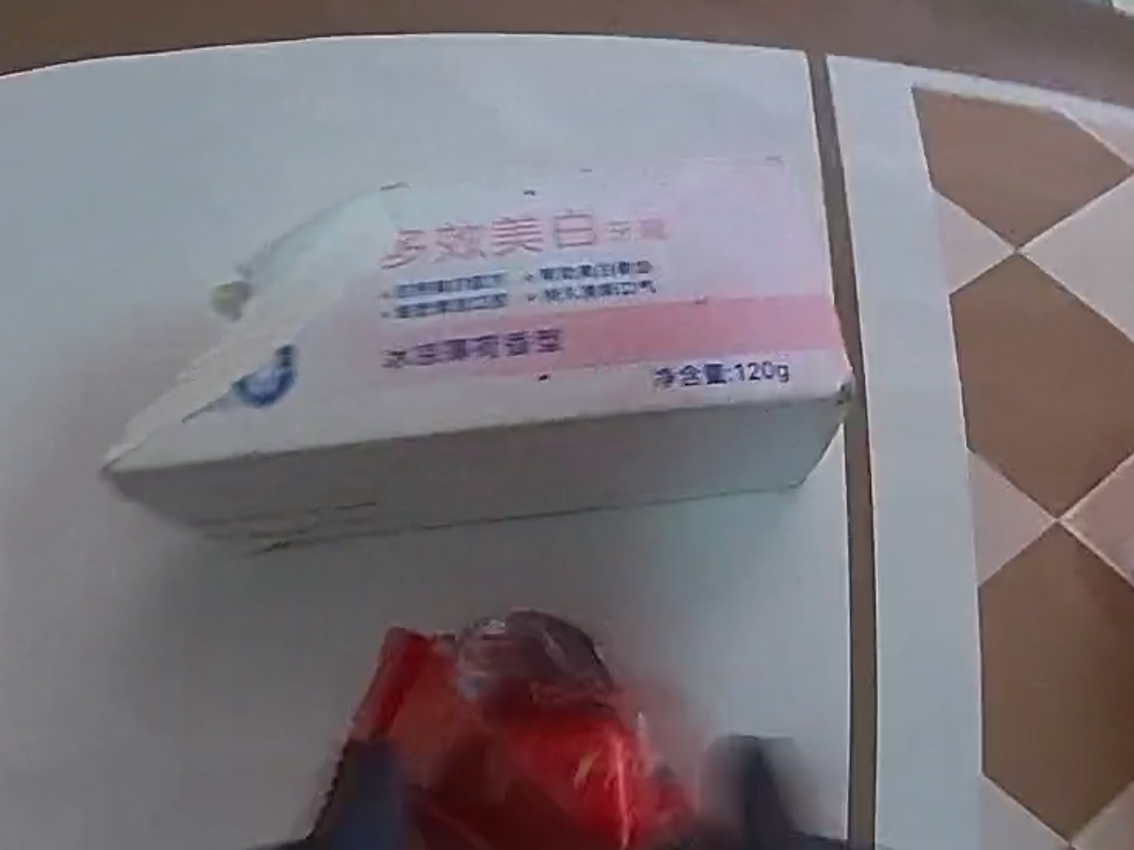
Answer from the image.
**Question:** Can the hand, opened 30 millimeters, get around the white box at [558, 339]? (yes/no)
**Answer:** No.

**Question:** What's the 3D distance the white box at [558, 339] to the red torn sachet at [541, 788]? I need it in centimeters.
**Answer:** 6.3 centimeters.

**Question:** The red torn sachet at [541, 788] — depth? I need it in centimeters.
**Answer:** 11.2 centimeters.

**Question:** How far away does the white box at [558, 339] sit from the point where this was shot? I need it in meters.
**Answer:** 0.137 meters.

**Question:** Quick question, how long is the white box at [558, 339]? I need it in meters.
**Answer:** 0.101 meters.

